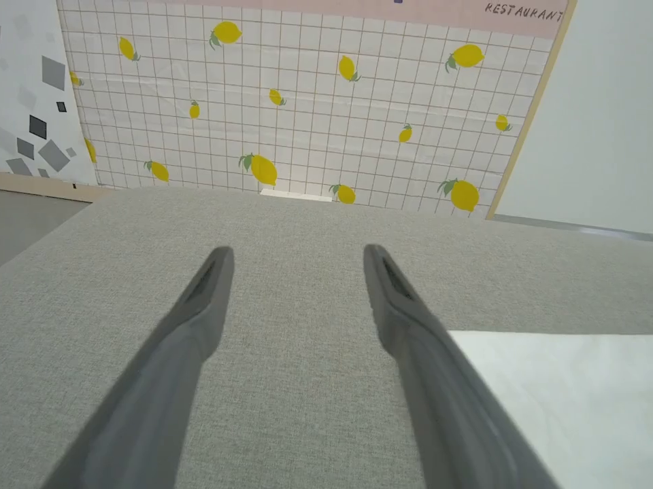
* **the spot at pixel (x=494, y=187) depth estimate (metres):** 0.99
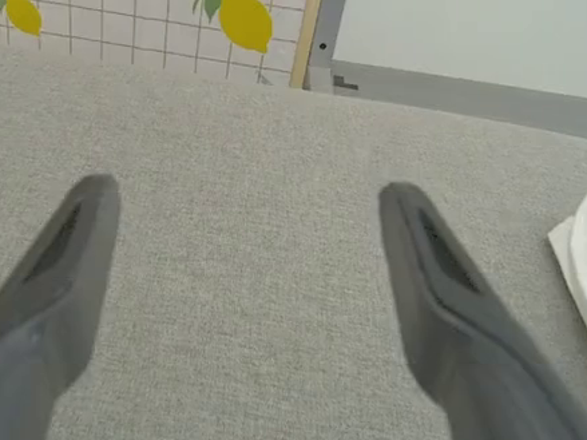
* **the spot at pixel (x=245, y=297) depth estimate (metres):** 0.30
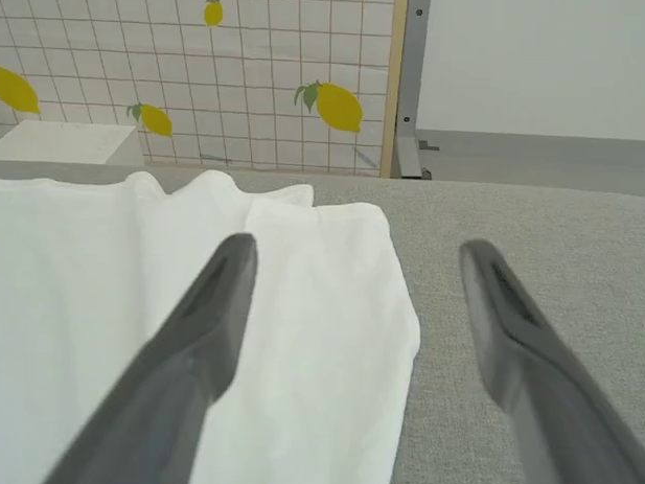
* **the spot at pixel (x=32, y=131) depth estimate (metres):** 0.94
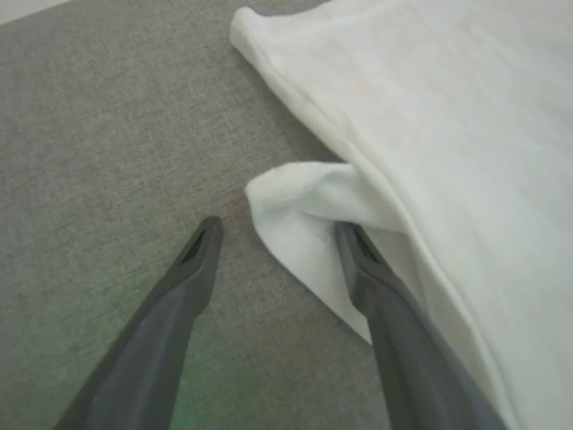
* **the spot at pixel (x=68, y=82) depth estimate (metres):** 0.10
